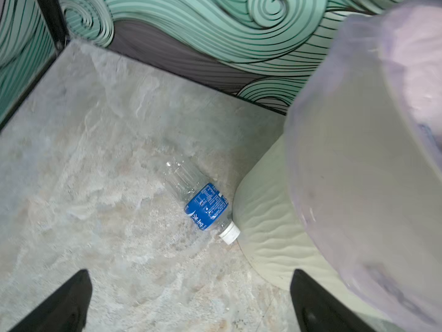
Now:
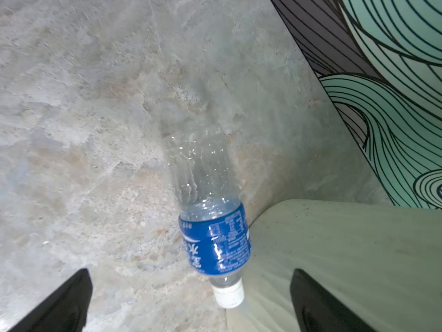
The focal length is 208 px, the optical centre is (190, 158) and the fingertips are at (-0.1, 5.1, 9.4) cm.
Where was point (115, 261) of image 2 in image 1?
[162, 251]
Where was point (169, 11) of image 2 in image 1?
[133, 117]
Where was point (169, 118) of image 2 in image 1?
[156, 165]
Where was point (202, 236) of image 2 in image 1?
[195, 207]
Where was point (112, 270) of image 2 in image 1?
[162, 257]
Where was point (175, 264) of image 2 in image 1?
[197, 240]
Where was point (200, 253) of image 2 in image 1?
[198, 216]
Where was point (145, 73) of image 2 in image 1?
[135, 151]
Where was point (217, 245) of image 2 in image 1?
[203, 206]
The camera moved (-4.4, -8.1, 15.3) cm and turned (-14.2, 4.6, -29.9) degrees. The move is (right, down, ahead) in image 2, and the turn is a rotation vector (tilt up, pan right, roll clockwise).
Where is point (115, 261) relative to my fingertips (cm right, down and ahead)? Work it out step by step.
Same point in image 1: (162, 251)
Lens distortion: small
With the camera's turn undone = (162, 251) rotated by (14.2, -4.6, 29.9) degrees = (119, 169)
Parallax in y = 169 - 261 = -92 px
Pixels from centre = 169 - 158 = 11 px
Depth = (focal length * move down - pixels from centre * move ahead) / parallax = (208 * (-8.1) - 11 * 15.3) / (-92) = (-1684.8 - 168.3) / (-92) = -1853.1 / (-92) = 20.1 cm
Right of the camera: about -7.3 cm
Down from the camera: about 9.3 cm
Offset = (right, down, depth) - fingertips = (-7.3, 9.3, 20.1) - (-0.1, 5.1, 9.4) = (-7.2, 4.2, 10.7) cm
If I closed now, would that point be between the fingertips? no
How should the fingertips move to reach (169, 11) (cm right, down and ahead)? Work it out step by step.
Same point in image 1: (133, 117)
Lens distortion: small, but non-square pixels can throw off triangulation
Depth by eye: about 22.9 cm
Right of the camera: about -2.4 cm
Down from the camera: about -15.2 cm
Offset = (right, down, depth) - fingertips = (-2.4, -15.2, 22.9) - (-0.1, 5.1, 9.4) = (-2.3, -20.3, 13.5) cm
If I closed now, would that point be between the fingertips? no
